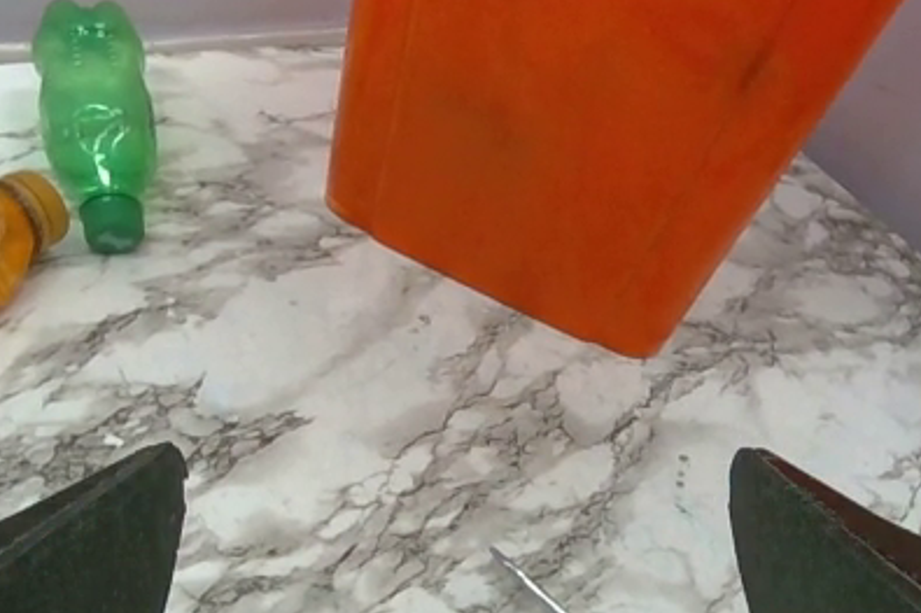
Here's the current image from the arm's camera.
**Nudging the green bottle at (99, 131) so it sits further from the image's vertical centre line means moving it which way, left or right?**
left

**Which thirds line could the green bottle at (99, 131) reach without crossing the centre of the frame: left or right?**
left

